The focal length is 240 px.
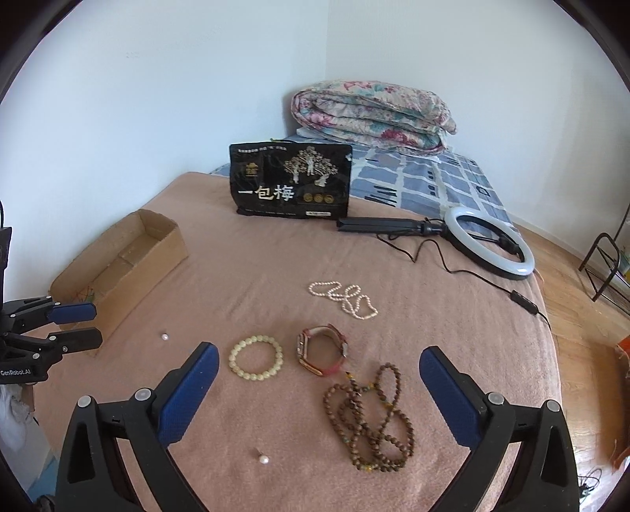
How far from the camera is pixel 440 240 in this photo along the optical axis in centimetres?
44.4

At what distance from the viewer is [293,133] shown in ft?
3.679

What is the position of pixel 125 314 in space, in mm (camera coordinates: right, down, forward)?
(-287, 62, 276)

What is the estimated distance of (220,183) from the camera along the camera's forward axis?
0.584 meters

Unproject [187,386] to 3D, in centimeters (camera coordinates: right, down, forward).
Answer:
(-4.9, 4.2, 7.5)

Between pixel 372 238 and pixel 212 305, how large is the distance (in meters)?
0.297

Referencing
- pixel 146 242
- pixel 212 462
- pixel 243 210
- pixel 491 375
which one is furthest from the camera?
pixel 243 210

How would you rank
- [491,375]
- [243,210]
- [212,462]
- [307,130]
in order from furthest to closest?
[307,130] > [243,210] > [491,375] > [212,462]

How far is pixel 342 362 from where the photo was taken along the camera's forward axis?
25.2 cm

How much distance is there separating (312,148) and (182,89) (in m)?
0.505

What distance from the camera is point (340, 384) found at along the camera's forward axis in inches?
9.27

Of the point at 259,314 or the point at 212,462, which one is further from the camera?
the point at 259,314

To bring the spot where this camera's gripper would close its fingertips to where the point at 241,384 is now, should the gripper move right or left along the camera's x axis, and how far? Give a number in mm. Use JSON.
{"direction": "left", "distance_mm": 83}

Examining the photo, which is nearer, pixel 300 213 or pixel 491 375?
pixel 491 375

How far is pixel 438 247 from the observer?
1.344 ft

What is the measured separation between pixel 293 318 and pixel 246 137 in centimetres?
83.7

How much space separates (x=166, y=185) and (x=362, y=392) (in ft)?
2.357

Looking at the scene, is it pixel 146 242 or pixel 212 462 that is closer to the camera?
pixel 212 462

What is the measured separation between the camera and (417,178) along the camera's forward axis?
730 millimetres

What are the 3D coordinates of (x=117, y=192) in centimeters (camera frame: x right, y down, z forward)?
(-50.5, -20.6, 43.3)

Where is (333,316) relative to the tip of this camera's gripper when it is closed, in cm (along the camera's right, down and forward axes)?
(2.0, 1.8, 17.9)

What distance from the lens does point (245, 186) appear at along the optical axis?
44.2 centimetres

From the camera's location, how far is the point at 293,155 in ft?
1.314

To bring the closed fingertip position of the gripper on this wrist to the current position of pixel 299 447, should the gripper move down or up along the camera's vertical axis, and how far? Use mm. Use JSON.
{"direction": "down", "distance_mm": 131}

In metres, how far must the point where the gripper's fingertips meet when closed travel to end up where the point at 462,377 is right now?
0.077

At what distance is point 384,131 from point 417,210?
1.931ft

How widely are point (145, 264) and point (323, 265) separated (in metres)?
0.274
